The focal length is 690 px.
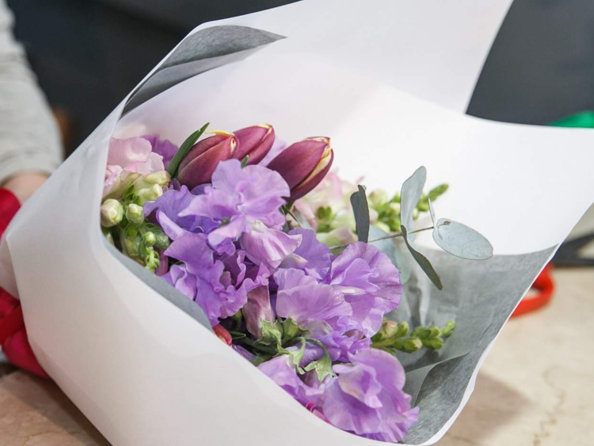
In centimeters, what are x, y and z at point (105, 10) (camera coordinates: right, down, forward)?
(-56, -63, 199)

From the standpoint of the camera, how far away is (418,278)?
1.60ft

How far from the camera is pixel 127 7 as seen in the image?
6.00ft

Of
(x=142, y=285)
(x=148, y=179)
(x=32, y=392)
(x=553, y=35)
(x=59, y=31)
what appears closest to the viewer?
(x=142, y=285)

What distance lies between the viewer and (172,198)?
37 cm

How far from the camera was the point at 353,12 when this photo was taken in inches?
17.1

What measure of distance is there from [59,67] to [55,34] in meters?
0.11

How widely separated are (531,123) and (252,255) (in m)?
1.02

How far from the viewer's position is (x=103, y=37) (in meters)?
2.04

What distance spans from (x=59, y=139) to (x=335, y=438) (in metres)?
0.64

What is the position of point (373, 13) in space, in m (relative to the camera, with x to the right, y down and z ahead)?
(0.05, -0.13, 0.45)

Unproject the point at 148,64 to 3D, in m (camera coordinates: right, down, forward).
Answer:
(-0.42, -0.45, 1.92)

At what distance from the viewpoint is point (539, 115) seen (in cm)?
127

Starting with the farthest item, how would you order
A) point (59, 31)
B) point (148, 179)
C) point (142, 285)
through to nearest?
point (59, 31) > point (148, 179) > point (142, 285)

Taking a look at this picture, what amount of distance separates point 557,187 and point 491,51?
868 mm

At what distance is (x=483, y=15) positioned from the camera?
509 mm

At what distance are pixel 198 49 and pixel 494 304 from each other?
24 cm

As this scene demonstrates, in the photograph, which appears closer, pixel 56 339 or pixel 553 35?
pixel 56 339

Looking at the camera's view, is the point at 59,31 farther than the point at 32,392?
Yes

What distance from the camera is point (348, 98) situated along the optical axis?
50cm

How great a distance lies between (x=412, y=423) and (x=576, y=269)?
1.51 ft

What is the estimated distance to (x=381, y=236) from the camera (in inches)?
17.6

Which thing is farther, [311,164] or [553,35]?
[553,35]
